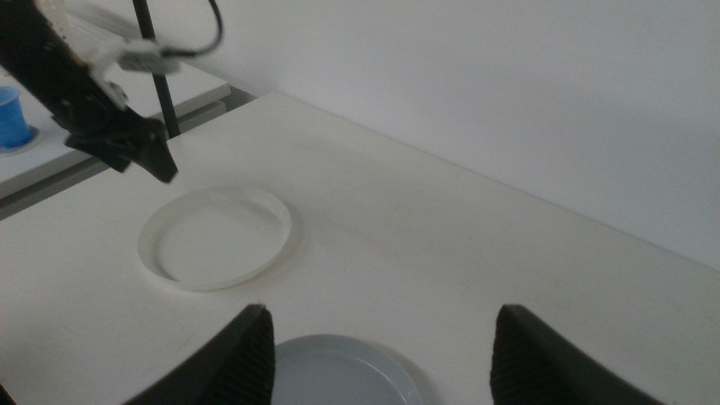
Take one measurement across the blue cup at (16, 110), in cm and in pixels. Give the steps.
Physical size ~ 9.4 cm
Endpoints: (16, 89), (16, 147)
Apparent size = 147 - 89 = 58 px
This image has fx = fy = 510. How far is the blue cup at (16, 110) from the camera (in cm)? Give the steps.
Depth = focal length * physical size / apparent size = 510 * 9.4 / 58 = 82.7 cm
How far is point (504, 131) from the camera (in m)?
0.694
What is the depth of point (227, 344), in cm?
9.2
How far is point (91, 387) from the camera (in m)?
0.489
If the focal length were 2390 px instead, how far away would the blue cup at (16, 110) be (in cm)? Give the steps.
Depth = focal length * physical size / apparent size = 2390 * 9.4 / 58 = 387.3 cm
